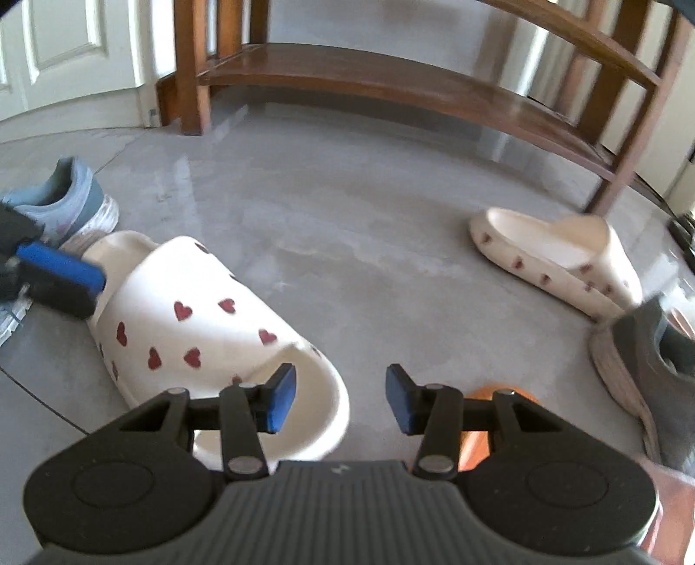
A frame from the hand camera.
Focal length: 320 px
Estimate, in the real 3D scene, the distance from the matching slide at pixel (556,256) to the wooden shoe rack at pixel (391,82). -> 342 millimetres
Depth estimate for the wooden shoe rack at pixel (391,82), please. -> 413 millimetres
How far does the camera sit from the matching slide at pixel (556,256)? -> 298 millimetres
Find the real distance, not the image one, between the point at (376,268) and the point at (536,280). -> 179 millimetres
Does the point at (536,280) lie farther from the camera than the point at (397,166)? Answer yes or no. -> no
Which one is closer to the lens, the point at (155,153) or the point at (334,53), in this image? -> the point at (155,153)
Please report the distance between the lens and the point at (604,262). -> 262 millimetres
